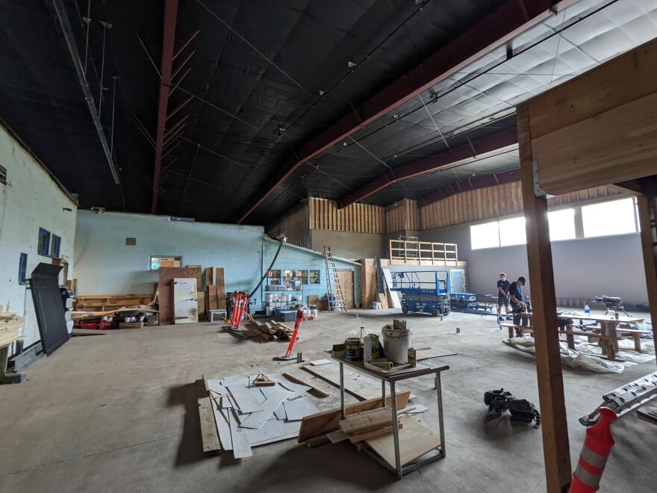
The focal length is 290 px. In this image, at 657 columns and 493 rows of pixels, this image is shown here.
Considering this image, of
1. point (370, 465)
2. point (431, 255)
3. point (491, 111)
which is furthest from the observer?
point (431, 255)

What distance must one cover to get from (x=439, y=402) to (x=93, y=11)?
6.82 meters

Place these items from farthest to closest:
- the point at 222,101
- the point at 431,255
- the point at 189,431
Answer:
the point at 431,255 > the point at 222,101 > the point at 189,431

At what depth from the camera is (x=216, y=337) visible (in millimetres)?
7535

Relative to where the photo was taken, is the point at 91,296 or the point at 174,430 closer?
the point at 174,430

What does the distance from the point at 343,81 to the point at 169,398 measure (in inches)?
268

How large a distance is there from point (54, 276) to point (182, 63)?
17.8 feet

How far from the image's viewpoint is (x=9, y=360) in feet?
15.4

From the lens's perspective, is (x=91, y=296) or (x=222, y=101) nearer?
(x=222, y=101)

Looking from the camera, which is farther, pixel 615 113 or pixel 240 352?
pixel 240 352

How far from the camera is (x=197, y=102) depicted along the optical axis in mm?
6973

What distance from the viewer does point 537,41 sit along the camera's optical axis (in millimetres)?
5781

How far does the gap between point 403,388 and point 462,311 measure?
947 cm

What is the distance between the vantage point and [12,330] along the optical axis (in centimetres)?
393

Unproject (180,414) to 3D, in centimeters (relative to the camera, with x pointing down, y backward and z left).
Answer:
(181, -316, 160)

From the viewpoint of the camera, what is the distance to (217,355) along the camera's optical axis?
5641mm

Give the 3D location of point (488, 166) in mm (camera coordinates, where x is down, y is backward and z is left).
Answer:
(-3726, -13719, -7505)

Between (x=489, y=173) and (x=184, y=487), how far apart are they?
16592 millimetres

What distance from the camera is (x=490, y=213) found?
15406 mm

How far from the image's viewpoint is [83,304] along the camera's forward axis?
384 inches

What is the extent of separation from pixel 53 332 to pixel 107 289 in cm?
496

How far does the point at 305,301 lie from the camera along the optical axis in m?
13.4

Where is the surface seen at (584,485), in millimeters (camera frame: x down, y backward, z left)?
(854, -1045, -913)
